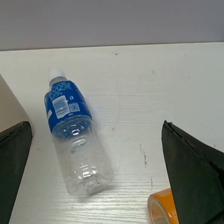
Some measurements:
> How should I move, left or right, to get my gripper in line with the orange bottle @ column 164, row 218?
right
